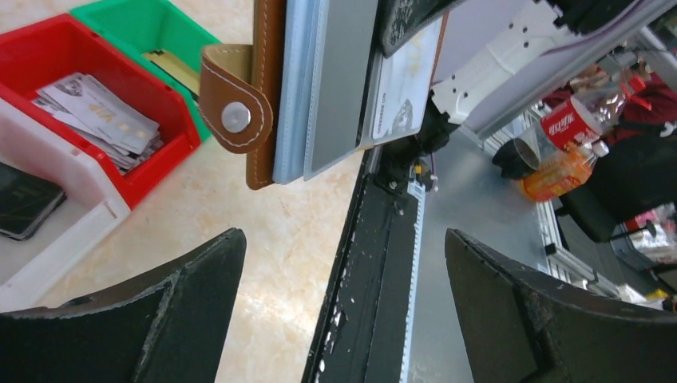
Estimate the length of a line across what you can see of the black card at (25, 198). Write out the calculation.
Actual size ~ 5.9 cm
Opposite edges: (10, 238), (35, 175)
Size in pixels = sqrt((35 - 10)**2 + (238 - 175)**2) = 68 px
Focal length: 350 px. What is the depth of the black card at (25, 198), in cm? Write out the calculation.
Depth = focal length * actual size / size in pixels = 350 * 5.9 / 68 = 30.4 cm
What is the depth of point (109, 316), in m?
0.065
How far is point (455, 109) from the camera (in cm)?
54.9
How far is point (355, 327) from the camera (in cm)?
45.0
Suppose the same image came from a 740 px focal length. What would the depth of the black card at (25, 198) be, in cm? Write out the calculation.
Depth = focal length * actual size / size in pixels = 740 * 5.9 / 68 = 64.2 cm
